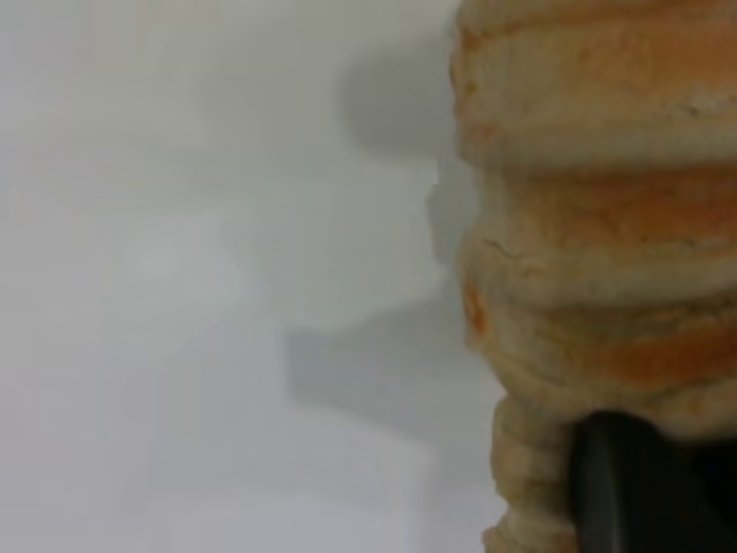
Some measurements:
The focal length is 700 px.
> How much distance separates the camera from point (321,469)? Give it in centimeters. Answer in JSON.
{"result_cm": 20.2}
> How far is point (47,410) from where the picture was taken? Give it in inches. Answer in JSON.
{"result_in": 8.2}
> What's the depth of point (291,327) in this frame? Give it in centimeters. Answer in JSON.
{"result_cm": 19.7}
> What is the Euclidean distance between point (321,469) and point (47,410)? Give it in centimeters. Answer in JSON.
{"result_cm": 8.3}
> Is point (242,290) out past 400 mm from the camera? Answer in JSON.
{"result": false}
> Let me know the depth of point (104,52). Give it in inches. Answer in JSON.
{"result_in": 7.4}
